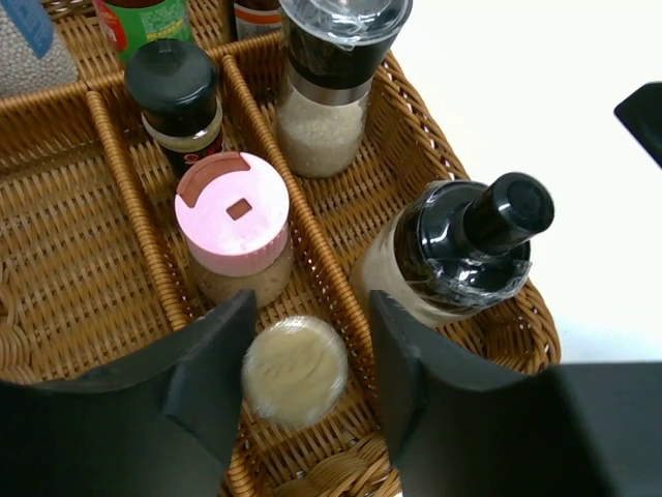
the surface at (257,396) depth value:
10.1 centimeters
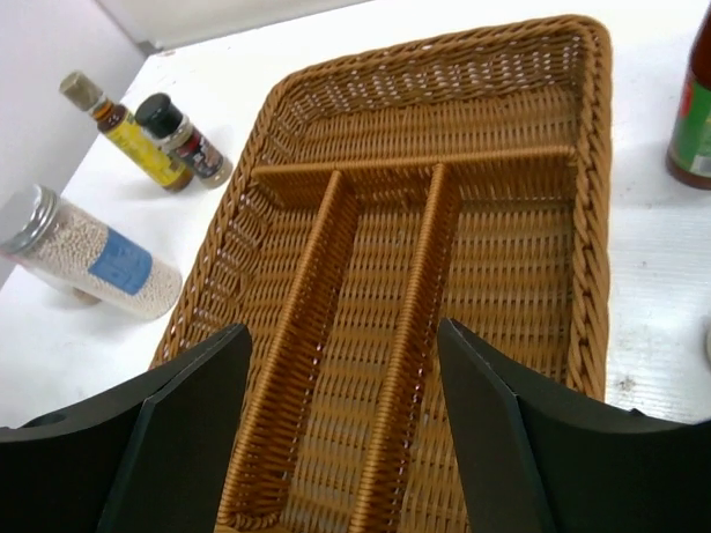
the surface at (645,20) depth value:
37.7 centimeters
